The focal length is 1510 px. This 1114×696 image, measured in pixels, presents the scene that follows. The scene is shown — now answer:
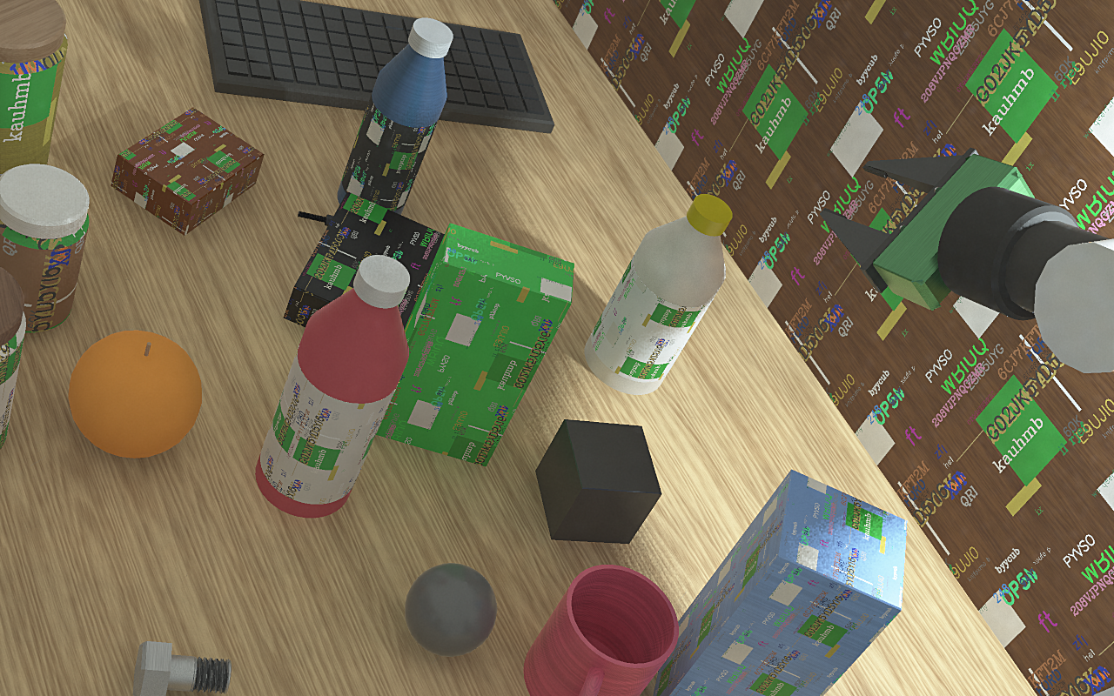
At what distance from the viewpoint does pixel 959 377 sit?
1.13m

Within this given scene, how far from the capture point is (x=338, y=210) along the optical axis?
1.14 m

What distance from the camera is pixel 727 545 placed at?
1.09 meters

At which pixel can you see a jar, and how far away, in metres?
(43, 239), 0.935 metres

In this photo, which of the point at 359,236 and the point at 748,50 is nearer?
the point at 359,236

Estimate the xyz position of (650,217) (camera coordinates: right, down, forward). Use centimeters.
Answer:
(8.2, -11.5, 132.7)

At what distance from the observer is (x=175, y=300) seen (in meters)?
1.06

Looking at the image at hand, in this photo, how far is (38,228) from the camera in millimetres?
925

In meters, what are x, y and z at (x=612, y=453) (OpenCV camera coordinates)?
(0.037, 0.072, 1.026)

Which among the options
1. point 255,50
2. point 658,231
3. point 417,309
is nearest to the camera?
point 417,309

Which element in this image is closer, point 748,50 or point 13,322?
point 13,322

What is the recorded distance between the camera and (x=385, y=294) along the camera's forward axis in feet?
2.81

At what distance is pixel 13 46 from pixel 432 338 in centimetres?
32.8

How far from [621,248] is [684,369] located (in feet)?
0.44

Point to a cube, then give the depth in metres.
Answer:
[597,482], 1.003 metres

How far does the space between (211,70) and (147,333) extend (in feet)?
1.24

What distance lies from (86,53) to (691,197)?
531 mm

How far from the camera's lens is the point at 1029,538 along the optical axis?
1090mm

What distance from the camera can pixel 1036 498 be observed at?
3.548 ft
